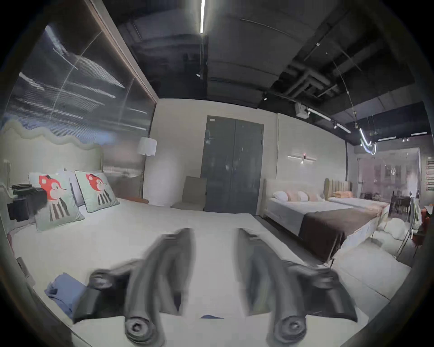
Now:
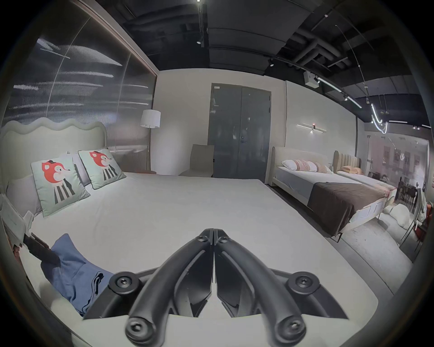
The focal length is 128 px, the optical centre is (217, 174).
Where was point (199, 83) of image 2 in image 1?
[196, 115]
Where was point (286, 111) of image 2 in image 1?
[277, 144]
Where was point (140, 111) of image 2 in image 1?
[137, 138]
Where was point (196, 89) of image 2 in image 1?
[192, 120]
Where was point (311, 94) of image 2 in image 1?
[302, 124]
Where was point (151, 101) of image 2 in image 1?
[149, 127]
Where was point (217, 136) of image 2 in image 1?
[210, 168]
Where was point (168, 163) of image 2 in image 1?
[161, 191]
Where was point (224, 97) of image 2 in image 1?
[219, 129]
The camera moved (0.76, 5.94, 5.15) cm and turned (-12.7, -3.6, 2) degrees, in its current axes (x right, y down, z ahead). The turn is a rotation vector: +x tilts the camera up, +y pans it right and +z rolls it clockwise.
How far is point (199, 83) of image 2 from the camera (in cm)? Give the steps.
Same point in image 1: (196, 115)
Lens distortion: too large to triangulate
Estimated depth ≈ 247.6 cm
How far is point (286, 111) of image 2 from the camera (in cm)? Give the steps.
Same point in image 1: (277, 144)
Lens distortion: too large to triangulate
Estimated depth ≈ 267.9 cm
